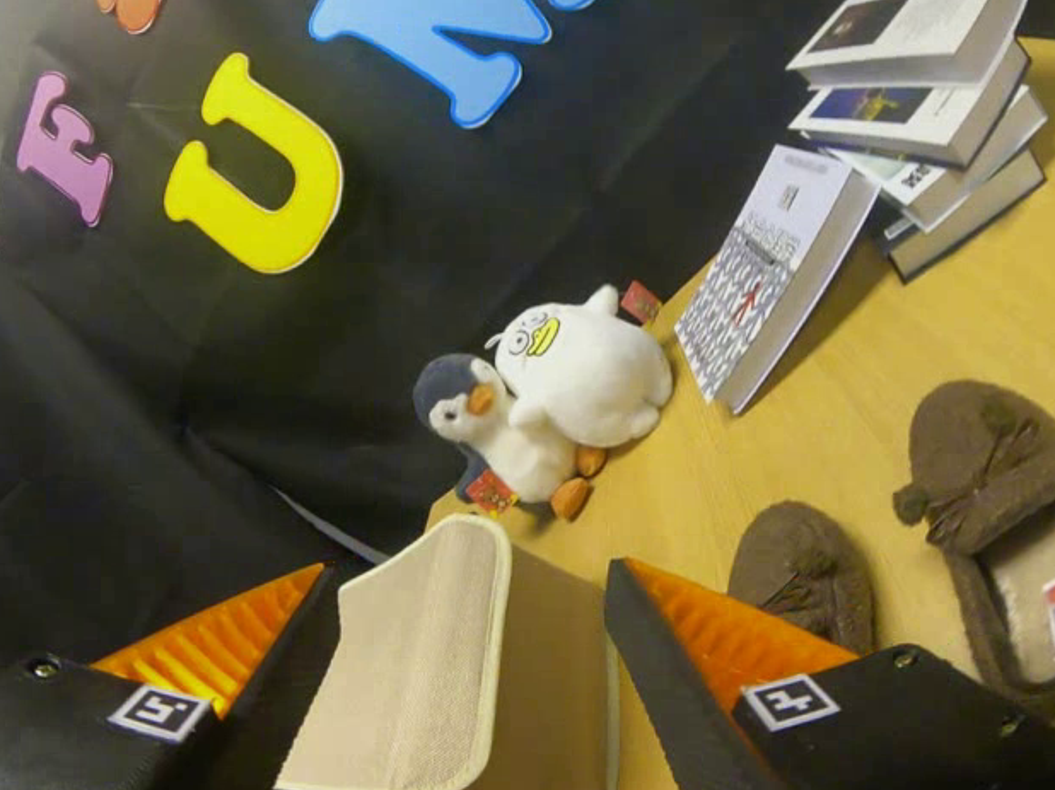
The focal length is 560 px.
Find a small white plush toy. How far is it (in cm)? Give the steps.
Pixel: (581, 362)
Edge pixels: (516, 395), (662, 349)
Apparent size = √((662 - 516)² + (395 - 349)²) = 153 px
Actual size ≈ 16.2 cm
Depth = focal length · actual size / apparent size = 560 · 16.2 / 153 = 59.3 cm
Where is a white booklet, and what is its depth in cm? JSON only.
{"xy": [808, 205], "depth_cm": 38.8}
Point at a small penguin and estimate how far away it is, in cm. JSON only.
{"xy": [460, 396], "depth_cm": 56.6}
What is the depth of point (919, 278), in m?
0.33
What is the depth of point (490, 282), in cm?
75.9
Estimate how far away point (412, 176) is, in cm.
69.3
